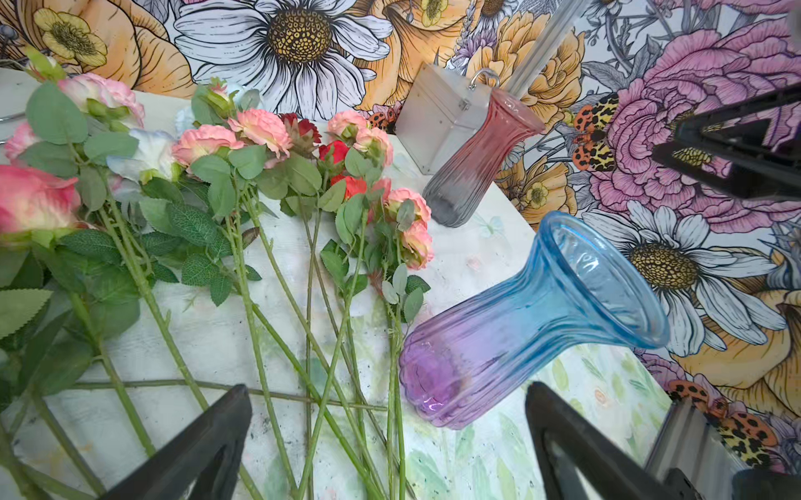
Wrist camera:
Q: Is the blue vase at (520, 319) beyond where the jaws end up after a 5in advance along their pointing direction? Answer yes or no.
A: No
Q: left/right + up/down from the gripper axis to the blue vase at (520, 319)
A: Right by 9.5cm, down by 5.4cm
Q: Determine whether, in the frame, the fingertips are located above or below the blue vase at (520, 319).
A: Below
